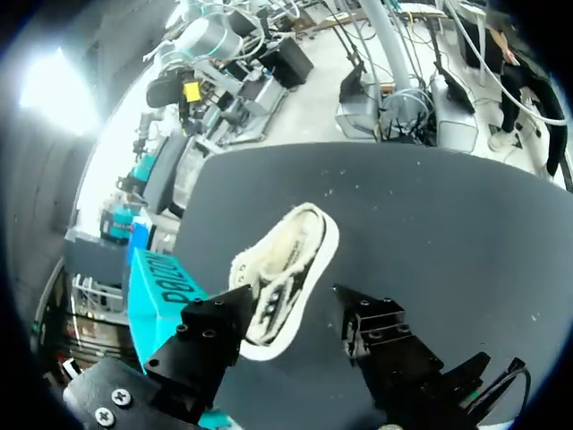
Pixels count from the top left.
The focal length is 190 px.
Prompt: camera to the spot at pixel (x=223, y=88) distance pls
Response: approximately 164.9 centimetres

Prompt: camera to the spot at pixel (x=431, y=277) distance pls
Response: approximately 17.8 centimetres

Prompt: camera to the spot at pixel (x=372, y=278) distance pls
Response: approximately 22.2 centimetres

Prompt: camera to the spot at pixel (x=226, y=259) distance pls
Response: approximately 39.7 centimetres

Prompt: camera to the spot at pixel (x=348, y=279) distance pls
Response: approximately 24.0 centimetres

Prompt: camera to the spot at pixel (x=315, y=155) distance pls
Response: approximately 33.9 centimetres

